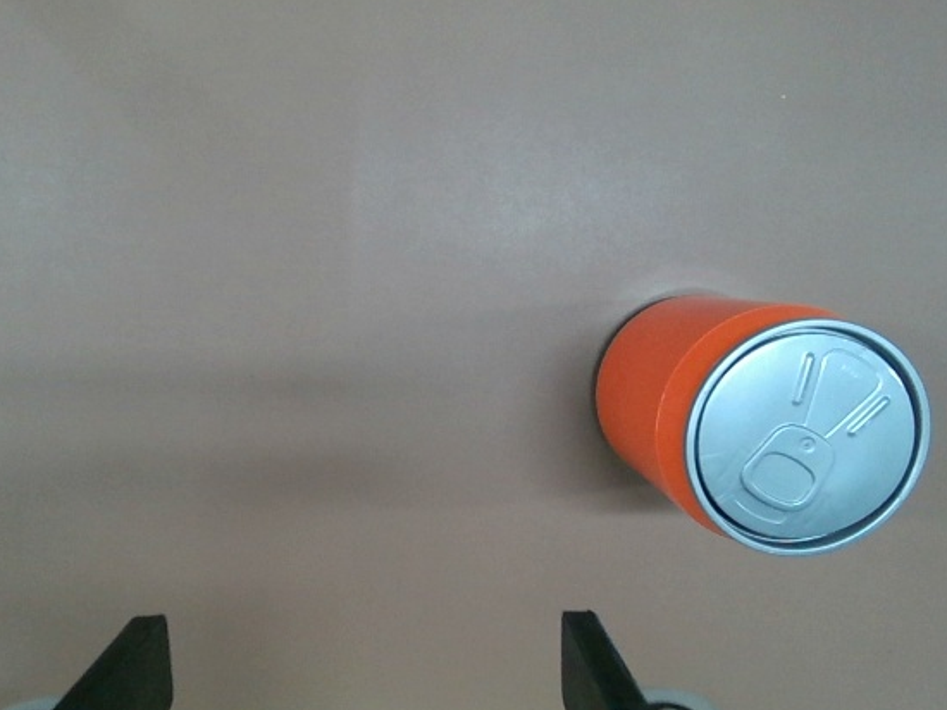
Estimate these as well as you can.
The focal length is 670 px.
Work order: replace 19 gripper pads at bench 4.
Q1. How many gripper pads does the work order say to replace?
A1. 19 gripper pads

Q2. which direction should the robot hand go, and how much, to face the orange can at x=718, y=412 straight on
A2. It needs 0.219 m to the right and 0.005 m up.

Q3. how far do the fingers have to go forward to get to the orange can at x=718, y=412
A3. About 0.280 m.

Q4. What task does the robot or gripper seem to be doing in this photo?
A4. Reaching to pick up a can

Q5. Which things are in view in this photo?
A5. An orange can with a silver top, a plain greyish surface and two dark gripper fingers are in view.

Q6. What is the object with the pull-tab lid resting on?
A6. The orange can is resting on a plain greyish surface.

